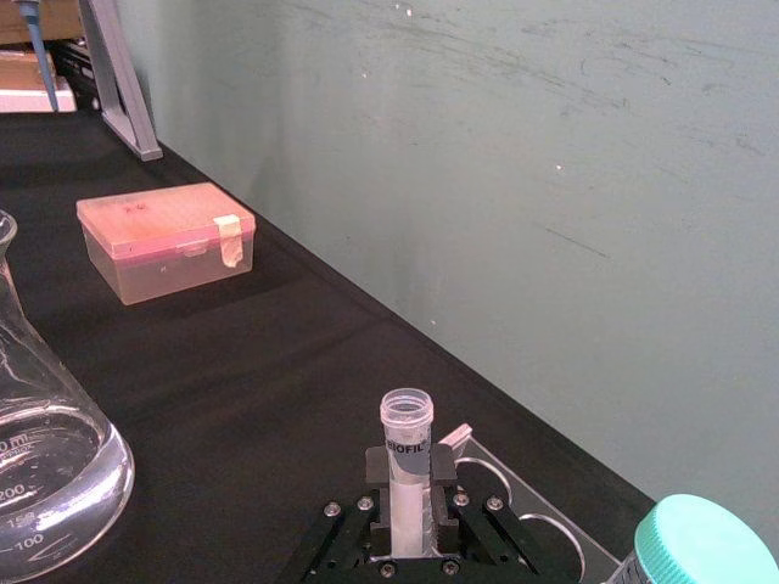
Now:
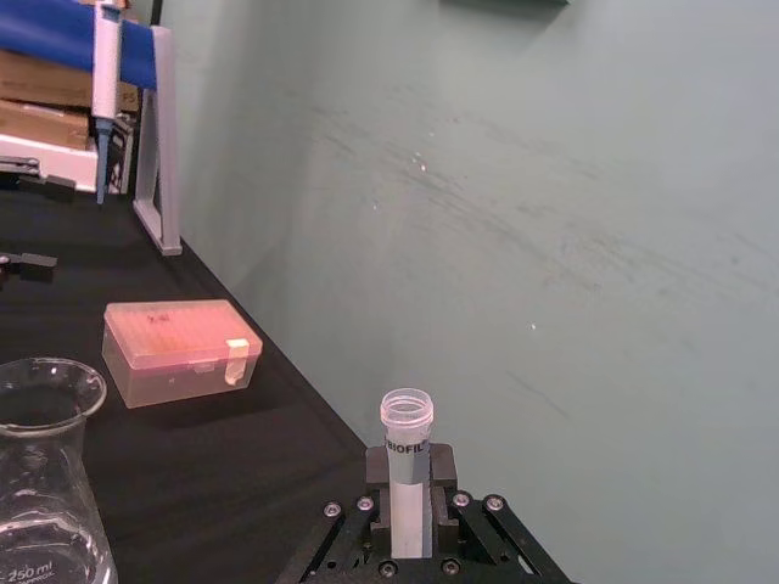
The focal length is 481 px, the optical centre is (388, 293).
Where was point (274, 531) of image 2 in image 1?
[299, 397]
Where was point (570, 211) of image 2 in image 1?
[585, 16]
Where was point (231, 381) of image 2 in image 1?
[231, 264]
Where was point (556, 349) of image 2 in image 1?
[587, 185]
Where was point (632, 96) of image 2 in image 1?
out of view
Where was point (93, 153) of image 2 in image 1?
[67, 92]
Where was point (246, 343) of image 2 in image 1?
[236, 219]
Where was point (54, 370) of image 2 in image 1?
out of view
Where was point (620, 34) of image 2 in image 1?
out of view
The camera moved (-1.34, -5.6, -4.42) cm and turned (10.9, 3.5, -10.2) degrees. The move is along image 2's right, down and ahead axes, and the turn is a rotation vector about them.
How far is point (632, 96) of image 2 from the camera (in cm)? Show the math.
Same point in image 1: out of view, so can't triangulate
Depth by eye ≈ 59.5 cm
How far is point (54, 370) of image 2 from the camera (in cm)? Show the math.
Same point in image 1: out of view, so can't triangulate
Depth by eye ≈ 20.6 cm
